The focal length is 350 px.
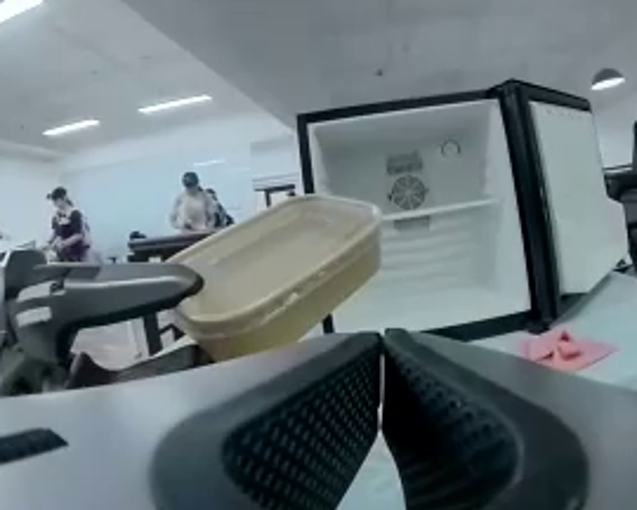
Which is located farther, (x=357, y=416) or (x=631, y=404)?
(x=357, y=416)

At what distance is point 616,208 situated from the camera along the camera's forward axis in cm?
65.5

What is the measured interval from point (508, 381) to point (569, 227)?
2.111ft

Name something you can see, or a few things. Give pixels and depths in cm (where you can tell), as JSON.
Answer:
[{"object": "fridge", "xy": [442, 199]}, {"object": "container", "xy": [277, 270], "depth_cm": 24.5}]

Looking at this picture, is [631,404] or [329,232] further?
[329,232]

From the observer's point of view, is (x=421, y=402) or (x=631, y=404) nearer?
(x=631, y=404)

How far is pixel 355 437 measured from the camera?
0.349 ft

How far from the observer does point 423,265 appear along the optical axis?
0.84m

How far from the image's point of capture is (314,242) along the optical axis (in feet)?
0.87

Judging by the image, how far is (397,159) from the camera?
2.668 ft

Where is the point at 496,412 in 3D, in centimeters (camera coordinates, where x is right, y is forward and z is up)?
(3.5, 6.9, -3.4)

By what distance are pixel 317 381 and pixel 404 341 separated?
3.1 centimetres

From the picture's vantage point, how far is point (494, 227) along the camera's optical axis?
0.72m

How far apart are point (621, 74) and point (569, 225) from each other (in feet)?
18.62

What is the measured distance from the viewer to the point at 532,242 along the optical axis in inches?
22.66

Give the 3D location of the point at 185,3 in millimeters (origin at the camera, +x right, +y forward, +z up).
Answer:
(-826, 1684, 1360)

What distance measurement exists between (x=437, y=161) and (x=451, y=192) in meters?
0.08

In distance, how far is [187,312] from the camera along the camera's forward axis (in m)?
0.21
